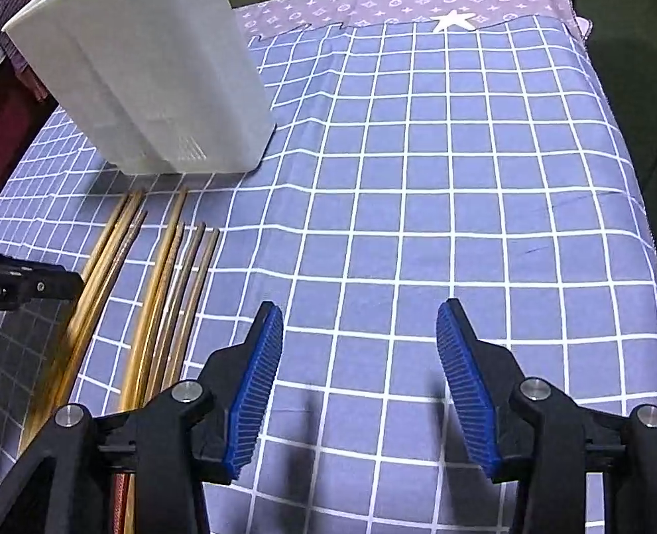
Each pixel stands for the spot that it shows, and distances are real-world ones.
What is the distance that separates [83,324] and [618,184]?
33.3cm

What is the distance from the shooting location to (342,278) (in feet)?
0.667

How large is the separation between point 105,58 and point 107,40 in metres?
0.015

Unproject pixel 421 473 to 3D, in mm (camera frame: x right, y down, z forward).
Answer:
(36, 87, 151)

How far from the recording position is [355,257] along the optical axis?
20.7cm

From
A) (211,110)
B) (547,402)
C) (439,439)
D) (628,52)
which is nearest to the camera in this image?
(547,402)

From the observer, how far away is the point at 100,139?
253mm

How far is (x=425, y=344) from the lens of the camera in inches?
6.96

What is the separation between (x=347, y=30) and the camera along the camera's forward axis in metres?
0.312

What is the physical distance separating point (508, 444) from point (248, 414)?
0.053 metres

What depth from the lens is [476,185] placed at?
207mm

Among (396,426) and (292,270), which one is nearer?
(396,426)

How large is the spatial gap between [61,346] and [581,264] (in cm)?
30.6

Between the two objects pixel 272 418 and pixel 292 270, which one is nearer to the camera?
pixel 272 418

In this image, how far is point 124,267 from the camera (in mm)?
249

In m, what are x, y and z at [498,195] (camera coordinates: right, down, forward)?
(0.090, -0.036, 0.200)

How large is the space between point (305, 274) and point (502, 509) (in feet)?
0.480

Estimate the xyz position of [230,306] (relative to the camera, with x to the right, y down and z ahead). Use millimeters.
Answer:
(-51, 21, 210)

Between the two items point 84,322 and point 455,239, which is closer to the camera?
point 455,239

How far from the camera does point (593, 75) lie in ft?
0.749

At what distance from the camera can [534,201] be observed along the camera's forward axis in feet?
0.632

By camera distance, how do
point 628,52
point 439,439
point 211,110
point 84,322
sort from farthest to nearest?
point 628,52 → point 84,322 → point 211,110 → point 439,439

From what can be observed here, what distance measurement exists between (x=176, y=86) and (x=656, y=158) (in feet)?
2.755
